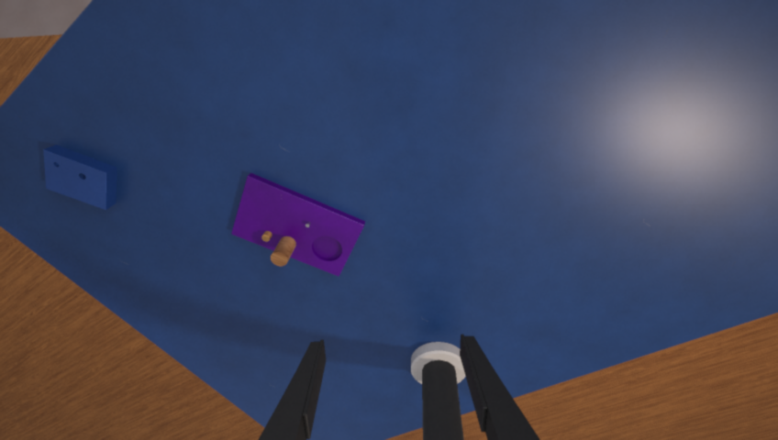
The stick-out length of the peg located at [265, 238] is 0.01 meters.
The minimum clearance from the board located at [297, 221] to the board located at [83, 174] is 0.16 meters.
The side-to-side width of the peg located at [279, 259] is 0.02 meters.
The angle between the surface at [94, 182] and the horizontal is 0°.
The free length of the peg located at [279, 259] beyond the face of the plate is 0.04 meters.
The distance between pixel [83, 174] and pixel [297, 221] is 0.27 meters.
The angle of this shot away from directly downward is 30°.
